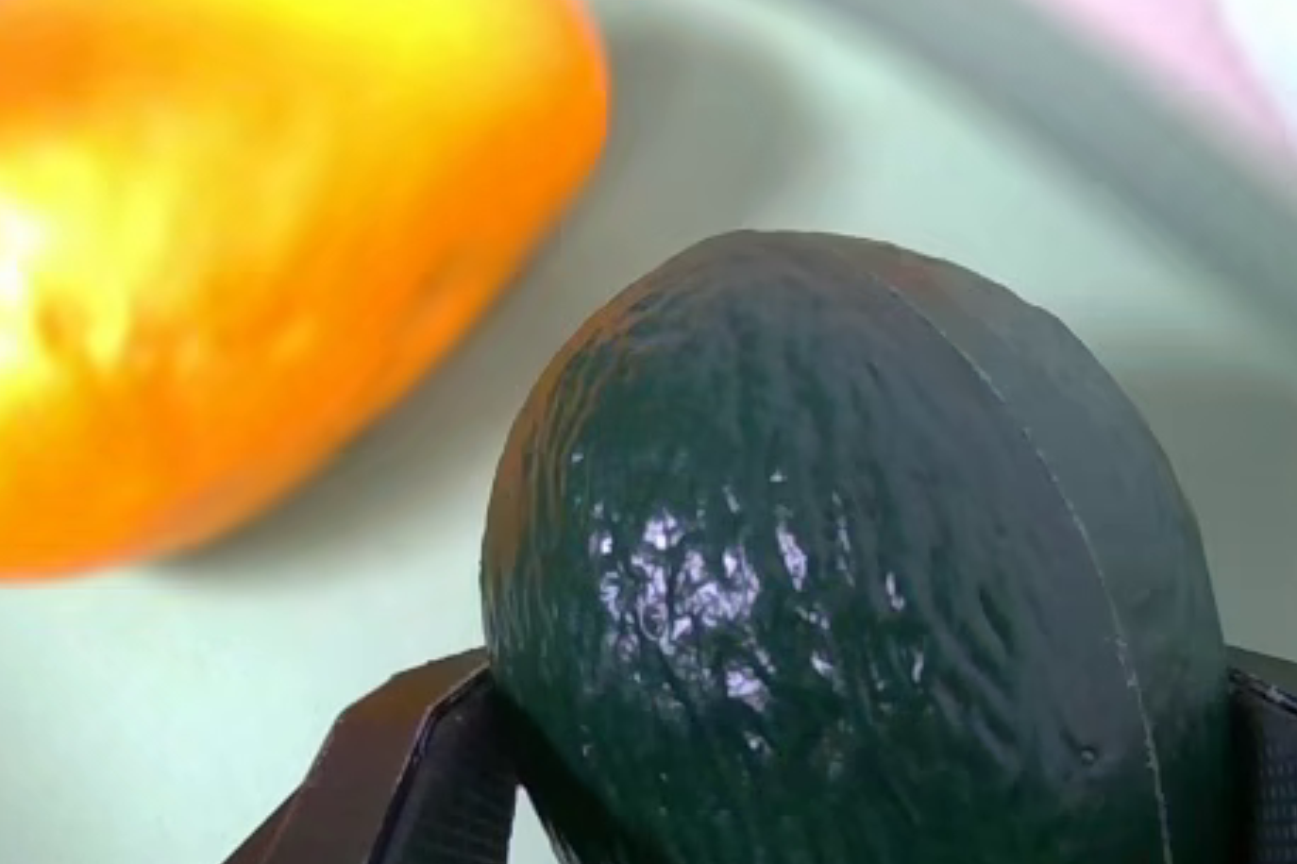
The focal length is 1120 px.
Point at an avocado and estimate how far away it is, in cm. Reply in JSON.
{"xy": [850, 624], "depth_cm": 6.9}
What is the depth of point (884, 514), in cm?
7.0
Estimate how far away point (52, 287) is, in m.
0.099
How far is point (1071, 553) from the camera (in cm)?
7.0
